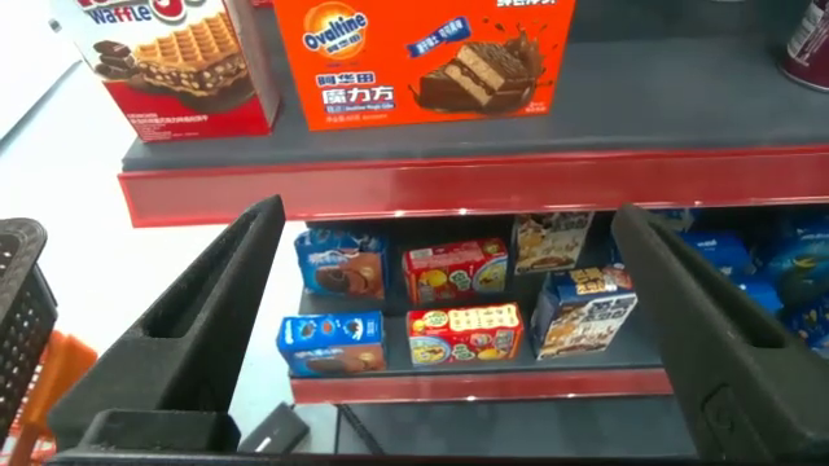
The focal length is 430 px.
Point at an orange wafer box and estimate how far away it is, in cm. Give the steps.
Position in the image: (428, 58)
Opposite edges: (290, 65), (560, 65)
Apparent size = 560 - 290 = 270 px
True size: about 17.2 cm
Depth = focal length * true size / apparent size = 430 * 17.2 / 270 = 27.4 cm
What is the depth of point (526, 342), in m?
0.655
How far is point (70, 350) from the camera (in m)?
0.361
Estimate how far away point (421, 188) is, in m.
0.295
